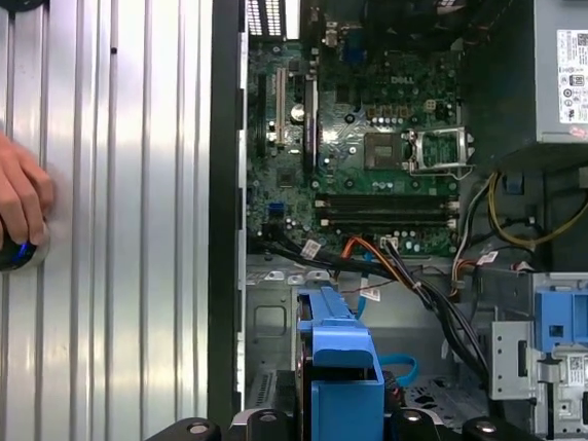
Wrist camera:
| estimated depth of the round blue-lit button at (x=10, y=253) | 43.8 centimeters |
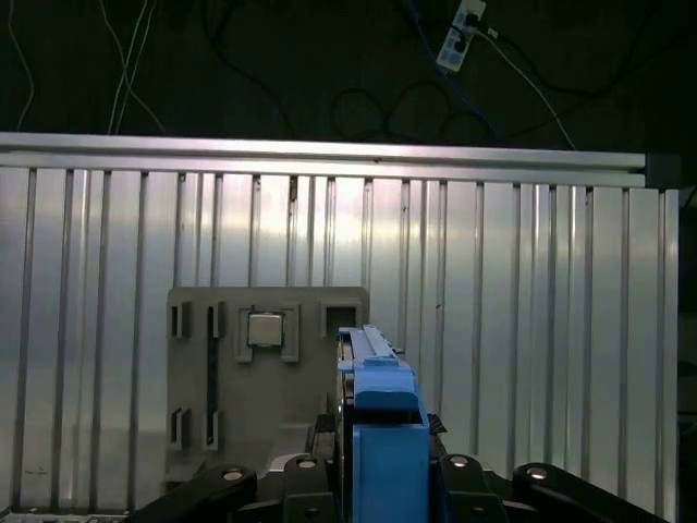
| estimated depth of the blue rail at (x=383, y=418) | 12.5 centimeters |
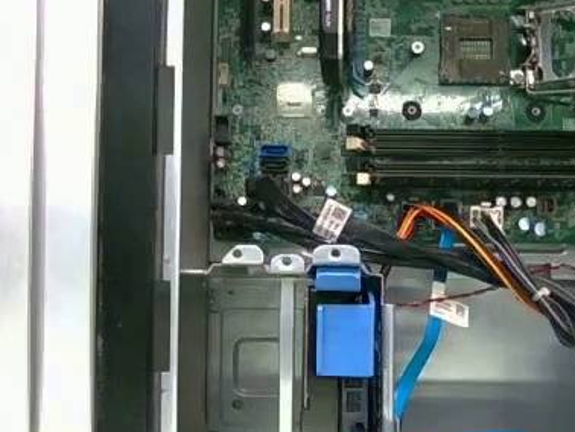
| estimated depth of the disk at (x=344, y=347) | 21.7 centimeters |
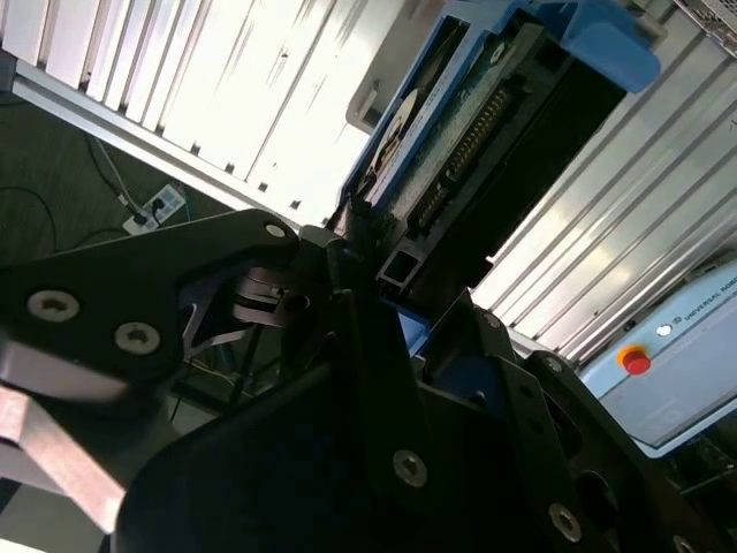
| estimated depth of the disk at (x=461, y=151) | 11.3 centimeters |
